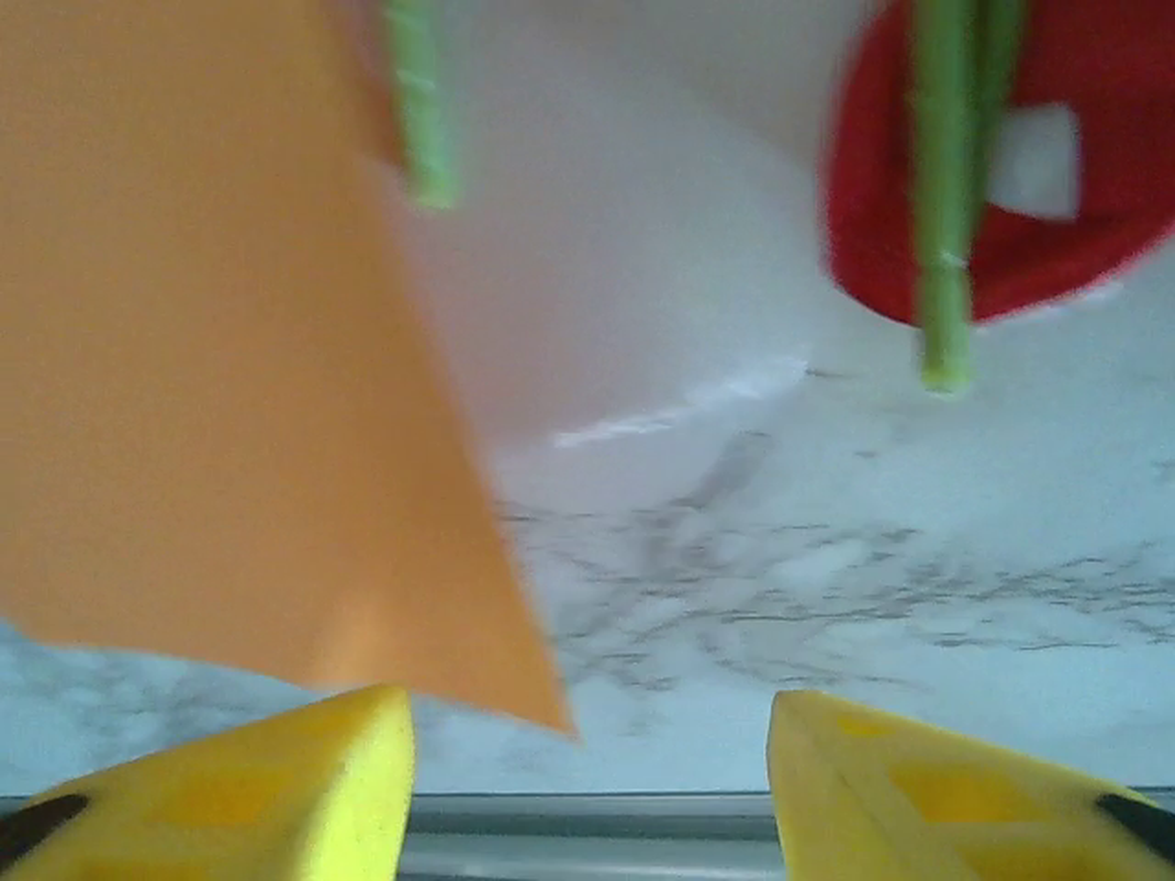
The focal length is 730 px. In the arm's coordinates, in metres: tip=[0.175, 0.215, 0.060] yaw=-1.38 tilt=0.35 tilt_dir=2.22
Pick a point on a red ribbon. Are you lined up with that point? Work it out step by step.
Red ribbon: at (1122, 138)
Going straight down, the gripper lands at: (680, 496)
Gap right in the picture ≈ 0.048 m
Gap up in the picture ≈ 0.065 m
Picture right, in the arm's axes = (cos(yaw), sin(yaw)) = (cos(-1.38), sin(-1.38)) = (0.190, -0.982)
Picture up, in the arm's axes = (-sin(yaw), cos(yaw)) = (0.982, 0.190)
Move = gap right × picture right + gap up × picture up = 0.048 × (0.190, -0.982) + 0.065 × (0.982, 0.190) = (0.073, -0.035) m
Goal = tip + move = (0.175, 0.215) + (0.073, -0.035) = (0.248, 0.180) m
Length of the move = √(0.073² + (-0.035)²) = 0.081 m
Lined up (within 0.02 m)? 0.081 ≥ 0.02, so no
